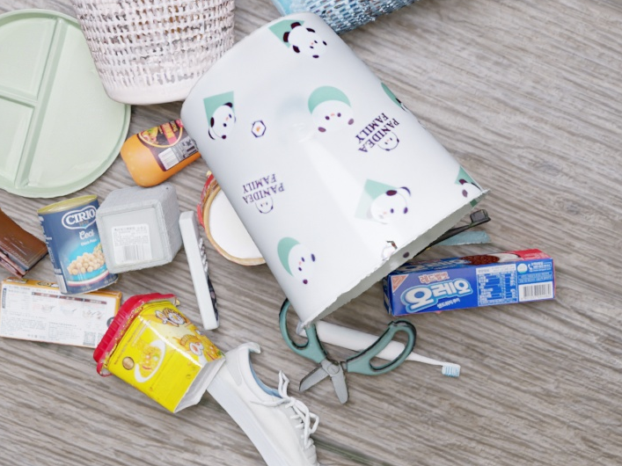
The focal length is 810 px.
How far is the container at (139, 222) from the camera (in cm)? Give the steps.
Opposite edges: (138, 186), (138, 269)
Actual size parallel to the image plane ≈ 10.1 cm
Apparent size = 269 - 186 = 83 px
Distance = focal length × actual size / apparent size = 810 × 10.1 / 83 = 98.6 cm
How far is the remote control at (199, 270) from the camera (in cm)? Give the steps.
Opposite edges: (186, 210), (212, 329)
Actual size parallel to the image plane ≈ 15.3 cm
Apparent size = √((212 - 186)² + (329 - 210)²) = 122 px
Distance = focal length × actual size / apparent size = 810 × 15.3 / 122 = 101.6 cm
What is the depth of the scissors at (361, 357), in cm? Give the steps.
Opposite edges: (278, 323), (414, 347)
Actual size parallel to the image plane ≈ 17.4 cm
Apparent size = √((414 - 278)² + (347 - 323)²) = 138 px
Distance = focal length × actual size / apparent size = 810 × 17.4 / 138 = 102.1 cm
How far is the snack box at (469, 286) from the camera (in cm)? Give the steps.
Opposite edges: (383, 291), (553, 273)
Actual size parallel to the image plane ≈ 21.6 cm
Apparent size = √((553 - 383)² + (291 - 273)²) = 171 px
Distance = focal length × actual size / apparent size = 810 × 21.6 / 171 = 102.3 cm
